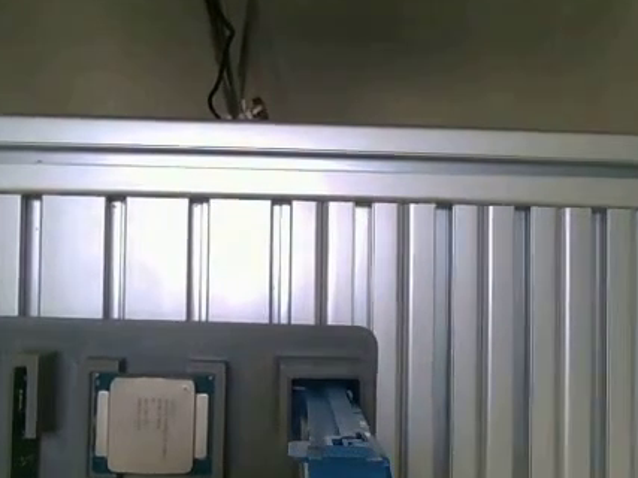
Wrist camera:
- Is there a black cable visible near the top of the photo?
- Yes, a black cable is visible near the top.
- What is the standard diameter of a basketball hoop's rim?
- A standard basketball rim is 18 inches (about 46 cm) across.
- Looking at this photo, what's the depth of the small square silver chip seen at (x=153, y=426), in mm?
- ~248 mm
- Between the small square silver chip seen at (x=153, y=426) and the surface at (x=632, y=64), how far is it, in mm?
- ~1286 mm
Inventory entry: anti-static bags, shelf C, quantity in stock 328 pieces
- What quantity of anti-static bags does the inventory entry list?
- 328 pieces
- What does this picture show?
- A grey tray holding a processor chip and other parts, including a blue object, sits on a grooved silver metal surface.
